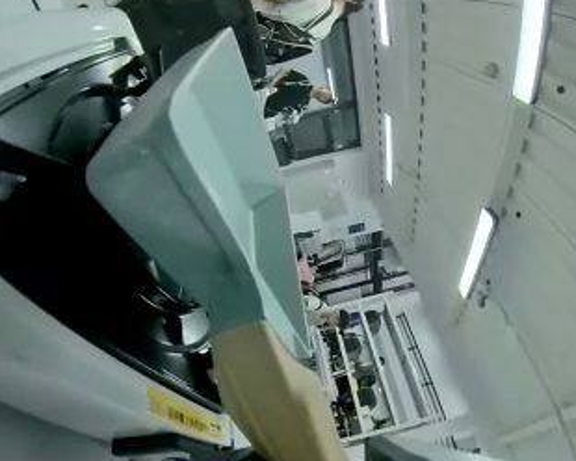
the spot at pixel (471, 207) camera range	3.02m
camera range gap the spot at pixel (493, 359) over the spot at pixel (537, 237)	0.81m
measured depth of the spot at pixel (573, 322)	1.54m
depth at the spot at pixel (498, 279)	2.61m
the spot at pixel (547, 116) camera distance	1.65m
